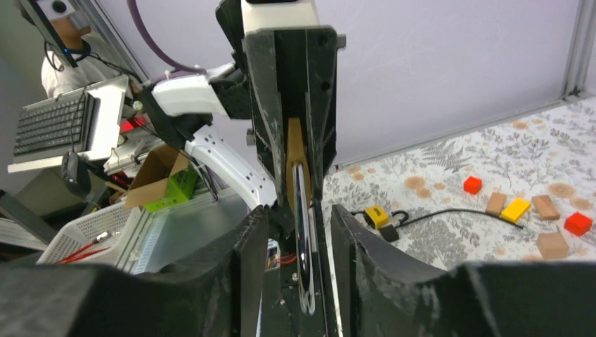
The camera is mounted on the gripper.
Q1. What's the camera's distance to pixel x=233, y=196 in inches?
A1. about 35.4 in

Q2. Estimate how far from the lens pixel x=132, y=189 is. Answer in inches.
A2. about 36.3 in

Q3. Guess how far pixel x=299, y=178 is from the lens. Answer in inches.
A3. about 7.1 in

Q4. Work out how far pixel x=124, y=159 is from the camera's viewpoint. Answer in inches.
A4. about 51.5 in

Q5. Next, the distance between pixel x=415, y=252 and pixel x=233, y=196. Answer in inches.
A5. about 21.0 in

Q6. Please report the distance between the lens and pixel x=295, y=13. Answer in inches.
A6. about 8.7 in

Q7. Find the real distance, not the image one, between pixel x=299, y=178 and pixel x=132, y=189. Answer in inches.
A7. about 35.6 in

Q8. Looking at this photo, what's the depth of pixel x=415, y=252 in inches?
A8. about 22.5 in

